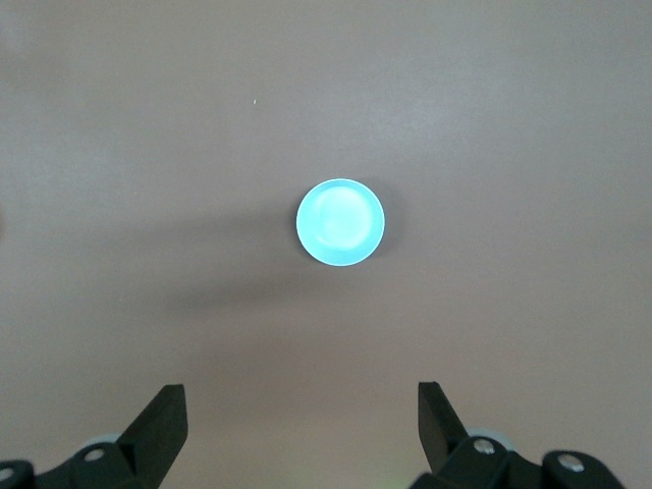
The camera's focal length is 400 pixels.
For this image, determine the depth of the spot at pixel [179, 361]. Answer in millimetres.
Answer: 638
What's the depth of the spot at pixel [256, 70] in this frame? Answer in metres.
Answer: 0.542
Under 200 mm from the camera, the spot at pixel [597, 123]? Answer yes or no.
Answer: No
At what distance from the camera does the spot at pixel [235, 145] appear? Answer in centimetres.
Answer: 56.5
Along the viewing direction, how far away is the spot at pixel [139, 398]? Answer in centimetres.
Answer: 65.4
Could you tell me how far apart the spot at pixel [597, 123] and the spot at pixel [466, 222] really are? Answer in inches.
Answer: 8.7
